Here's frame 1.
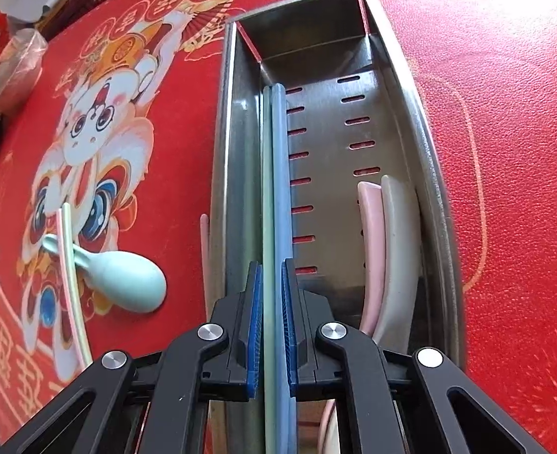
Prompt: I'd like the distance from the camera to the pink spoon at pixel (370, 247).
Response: 0.12 metres

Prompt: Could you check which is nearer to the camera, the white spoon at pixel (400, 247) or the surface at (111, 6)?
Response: The white spoon at pixel (400, 247)

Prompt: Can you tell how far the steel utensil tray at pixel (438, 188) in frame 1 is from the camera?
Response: 0.10 metres

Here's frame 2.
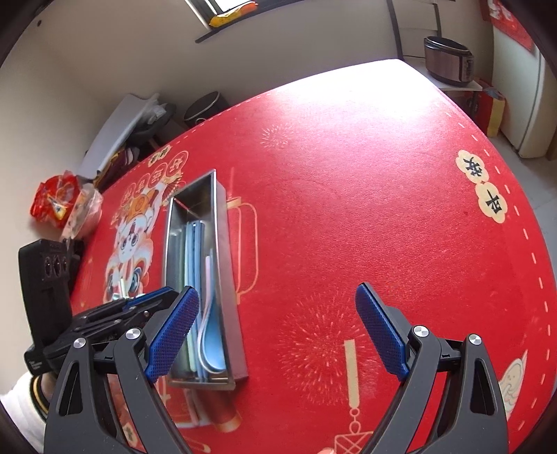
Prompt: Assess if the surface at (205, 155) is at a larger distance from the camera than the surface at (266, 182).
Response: Yes

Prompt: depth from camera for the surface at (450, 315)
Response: 0.14 metres

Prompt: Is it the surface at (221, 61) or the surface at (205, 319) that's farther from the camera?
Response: The surface at (221, 61)

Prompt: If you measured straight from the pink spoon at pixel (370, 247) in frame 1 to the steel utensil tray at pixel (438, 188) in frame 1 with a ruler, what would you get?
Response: 0.04 metres

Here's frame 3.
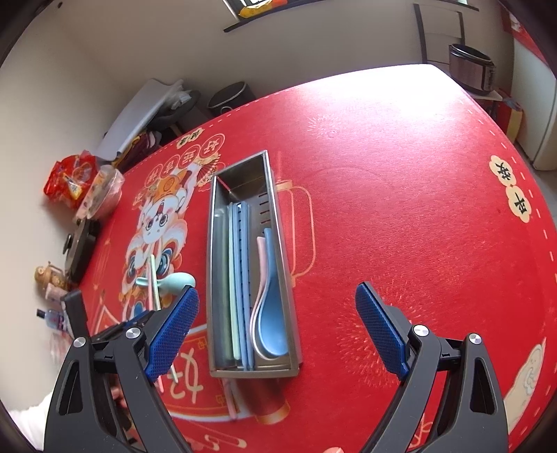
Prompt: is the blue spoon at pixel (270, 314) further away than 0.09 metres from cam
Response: Yes

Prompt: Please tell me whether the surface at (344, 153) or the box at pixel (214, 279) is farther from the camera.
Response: The surface at (344, 153)

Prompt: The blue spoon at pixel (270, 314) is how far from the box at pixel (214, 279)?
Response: 0.08 metres

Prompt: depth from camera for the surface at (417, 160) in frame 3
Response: 0.23 metres

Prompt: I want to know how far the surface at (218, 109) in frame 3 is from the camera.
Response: 0.95 metres

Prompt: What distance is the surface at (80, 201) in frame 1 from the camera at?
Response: 0.23 metres

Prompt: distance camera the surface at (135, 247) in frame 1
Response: 0.19 metres

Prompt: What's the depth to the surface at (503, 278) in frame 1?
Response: 0.12 metres

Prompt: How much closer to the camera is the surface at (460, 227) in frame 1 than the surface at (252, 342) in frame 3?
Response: 0.06 metres

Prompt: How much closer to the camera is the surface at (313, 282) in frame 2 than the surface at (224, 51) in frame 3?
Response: 0.61 metres

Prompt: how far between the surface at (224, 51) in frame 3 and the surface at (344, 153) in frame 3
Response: 1.07 metres

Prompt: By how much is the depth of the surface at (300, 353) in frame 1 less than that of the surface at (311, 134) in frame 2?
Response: 0.24 metres

